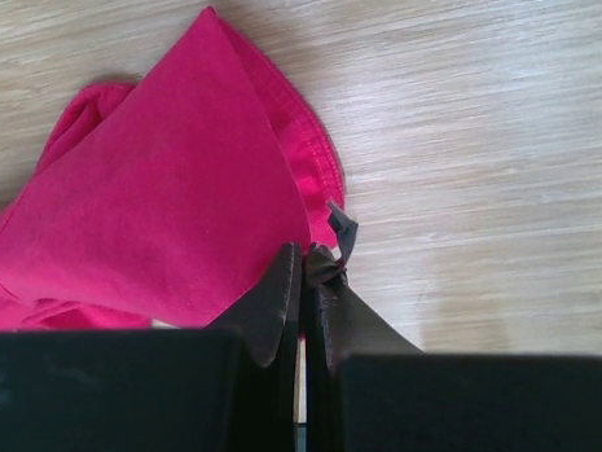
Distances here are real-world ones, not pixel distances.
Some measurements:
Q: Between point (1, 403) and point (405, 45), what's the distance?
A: About 23.6cm, straight-line.
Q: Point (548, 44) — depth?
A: It's about 22.7cm away.
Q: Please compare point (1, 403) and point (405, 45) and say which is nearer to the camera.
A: Pretty sure it's point (1, 403).
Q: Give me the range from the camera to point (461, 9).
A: 22.4cm, roughly.
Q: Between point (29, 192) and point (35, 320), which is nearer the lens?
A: It looks like point (29, 192) is nearer.
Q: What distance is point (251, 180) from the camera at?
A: Maybe 21.1cm.
